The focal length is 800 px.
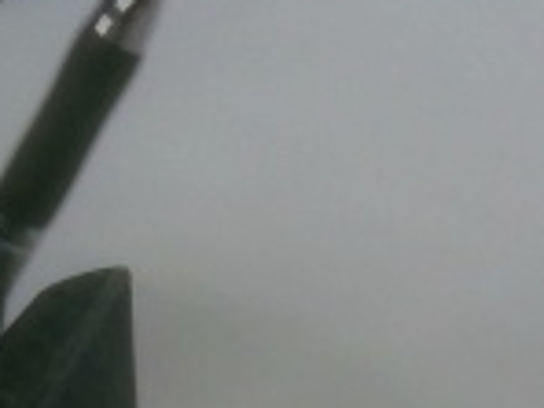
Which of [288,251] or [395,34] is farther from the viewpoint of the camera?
[395,34]

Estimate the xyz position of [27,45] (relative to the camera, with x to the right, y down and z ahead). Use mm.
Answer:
(-139, -90, 469)

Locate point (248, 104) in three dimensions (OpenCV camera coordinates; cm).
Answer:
(-1.0, -4.3, 35.9)

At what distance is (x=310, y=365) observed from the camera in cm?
23.0

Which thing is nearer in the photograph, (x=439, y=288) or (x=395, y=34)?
(x=439, y=288)

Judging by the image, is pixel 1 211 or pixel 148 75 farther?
pixel 148 75

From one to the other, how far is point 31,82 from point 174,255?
190mm

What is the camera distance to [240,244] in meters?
0.282

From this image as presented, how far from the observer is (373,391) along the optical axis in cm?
21.8

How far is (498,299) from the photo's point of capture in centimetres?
23.3

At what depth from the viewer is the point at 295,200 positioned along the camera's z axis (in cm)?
29.5

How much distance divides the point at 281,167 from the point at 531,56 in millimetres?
115

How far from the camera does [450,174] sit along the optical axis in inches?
11.25

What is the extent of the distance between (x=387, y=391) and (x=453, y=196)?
3.38 inches

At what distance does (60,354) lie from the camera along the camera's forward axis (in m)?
0.079

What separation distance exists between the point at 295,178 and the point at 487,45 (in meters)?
0.111

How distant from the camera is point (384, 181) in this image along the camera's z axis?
0.291 metres
